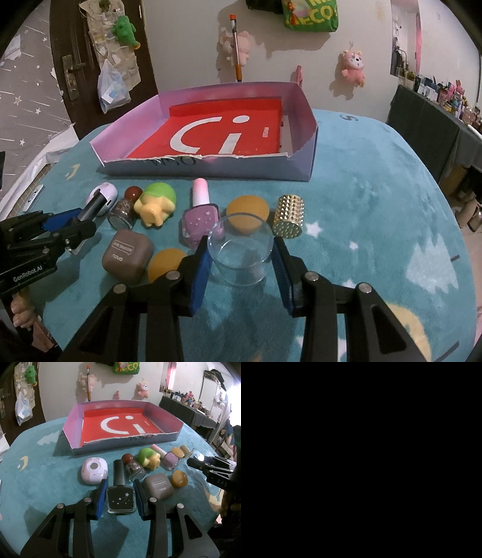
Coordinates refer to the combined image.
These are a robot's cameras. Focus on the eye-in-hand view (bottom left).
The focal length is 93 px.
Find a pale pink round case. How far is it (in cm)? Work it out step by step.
Position in the image: (94, 471)
Edges: (81, 471), (108, 471)
Apparent size = 108 - 81 = 27 px
Actual size ≈ 4.6 cm
Depth = focal length · actual size / apparent size = 93 · 4.6 / 27 = 15.8 cm
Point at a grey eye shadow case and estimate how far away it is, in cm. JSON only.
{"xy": [158, 486], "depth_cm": 13.6}
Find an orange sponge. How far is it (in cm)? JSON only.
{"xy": [179, 479], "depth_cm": 14.8}
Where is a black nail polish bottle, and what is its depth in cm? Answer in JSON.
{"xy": [121, 500], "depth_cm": 9.8}
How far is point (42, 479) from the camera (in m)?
0.141
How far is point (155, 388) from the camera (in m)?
1.077
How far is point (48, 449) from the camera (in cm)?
20.3
